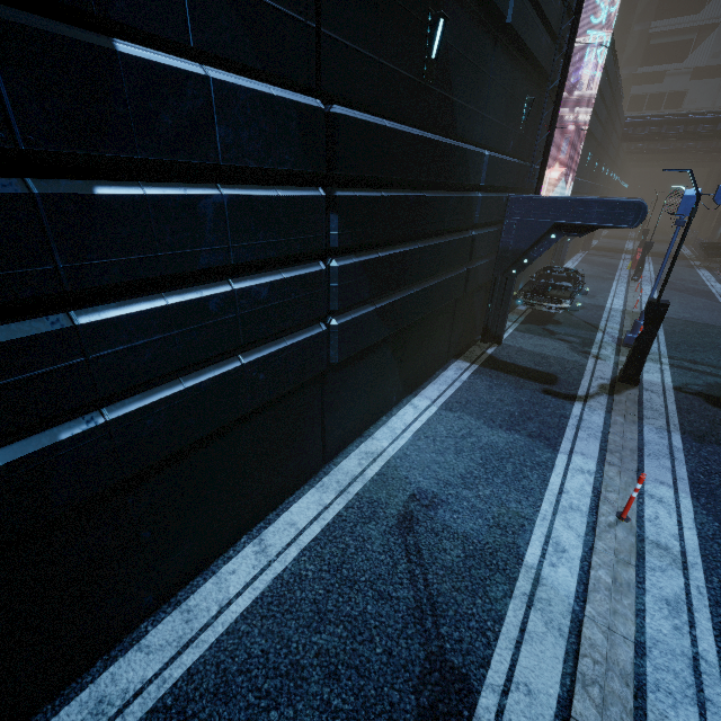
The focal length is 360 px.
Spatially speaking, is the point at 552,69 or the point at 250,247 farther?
the point at 552,69

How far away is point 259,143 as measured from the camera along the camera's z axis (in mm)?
3750

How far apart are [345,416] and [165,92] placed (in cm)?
553

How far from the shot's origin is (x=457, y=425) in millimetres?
8547

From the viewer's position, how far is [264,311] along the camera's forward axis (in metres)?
4.43

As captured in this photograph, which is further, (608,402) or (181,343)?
(608,402)

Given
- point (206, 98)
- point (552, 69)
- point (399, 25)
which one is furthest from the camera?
point (552, 69)

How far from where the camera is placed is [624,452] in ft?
25.7

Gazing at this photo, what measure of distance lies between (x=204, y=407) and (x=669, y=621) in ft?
21.5

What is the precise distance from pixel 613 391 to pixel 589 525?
18.7 feet

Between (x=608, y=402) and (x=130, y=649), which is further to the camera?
(x=608, y=402)

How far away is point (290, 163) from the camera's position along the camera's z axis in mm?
4137

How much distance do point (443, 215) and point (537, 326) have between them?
30.7 feet

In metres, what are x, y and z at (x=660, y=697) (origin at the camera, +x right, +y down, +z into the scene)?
(3.36, 3.78, 4.04)

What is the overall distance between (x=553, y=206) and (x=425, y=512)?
31.3 feet

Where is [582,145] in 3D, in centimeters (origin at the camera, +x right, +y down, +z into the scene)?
(1302, -1256, 2109)

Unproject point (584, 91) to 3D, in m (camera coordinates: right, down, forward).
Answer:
(10.20, -12.25, 16.44)

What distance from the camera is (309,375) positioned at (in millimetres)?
5520

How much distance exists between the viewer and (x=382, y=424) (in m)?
8.48

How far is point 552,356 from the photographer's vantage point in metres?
12.3

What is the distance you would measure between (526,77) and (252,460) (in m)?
12.5

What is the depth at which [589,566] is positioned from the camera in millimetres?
5438

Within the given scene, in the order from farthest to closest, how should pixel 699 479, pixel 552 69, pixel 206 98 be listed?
pixel 552 69, pixel 699 479, pixel 206 98
